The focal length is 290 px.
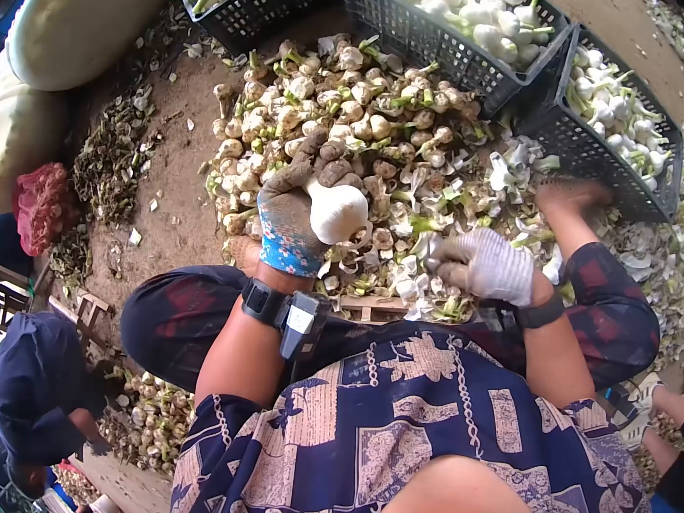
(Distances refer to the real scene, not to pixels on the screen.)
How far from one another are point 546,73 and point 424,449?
0.750m

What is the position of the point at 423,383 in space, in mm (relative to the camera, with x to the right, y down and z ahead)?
(75, 119, 245)

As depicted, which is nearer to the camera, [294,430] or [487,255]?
[294,430]

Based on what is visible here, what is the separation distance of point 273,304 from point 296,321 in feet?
0.104

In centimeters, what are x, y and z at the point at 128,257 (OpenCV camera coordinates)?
(-70.5, -0.1, 76.7)

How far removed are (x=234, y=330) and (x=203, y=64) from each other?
31.31 inches

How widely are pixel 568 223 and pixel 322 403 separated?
1.970 feet

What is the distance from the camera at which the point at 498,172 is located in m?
0.560

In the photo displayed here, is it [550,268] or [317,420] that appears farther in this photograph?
[550,268]

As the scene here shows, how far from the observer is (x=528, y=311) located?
0.269 m

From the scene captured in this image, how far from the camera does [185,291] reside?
310 millimetres

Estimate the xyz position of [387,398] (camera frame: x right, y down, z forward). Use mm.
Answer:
(39, 124, 231)

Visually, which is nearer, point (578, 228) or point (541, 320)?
point (541, 320)

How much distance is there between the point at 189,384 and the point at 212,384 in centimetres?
5.7

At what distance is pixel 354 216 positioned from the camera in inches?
9.84

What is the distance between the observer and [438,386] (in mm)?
251

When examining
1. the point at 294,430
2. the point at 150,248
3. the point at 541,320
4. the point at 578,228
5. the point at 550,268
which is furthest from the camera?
the point at 150,248

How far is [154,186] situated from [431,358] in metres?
0.852

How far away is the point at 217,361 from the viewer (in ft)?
0.906

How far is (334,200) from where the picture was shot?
0.811 ft

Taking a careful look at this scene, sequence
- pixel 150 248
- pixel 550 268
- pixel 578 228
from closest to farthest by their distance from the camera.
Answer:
1. pixel 578 228
2. pixel 550 268
3. pixel 150 248

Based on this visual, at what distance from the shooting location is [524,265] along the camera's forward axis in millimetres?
264

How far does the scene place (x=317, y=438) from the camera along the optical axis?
19.5 centimetres
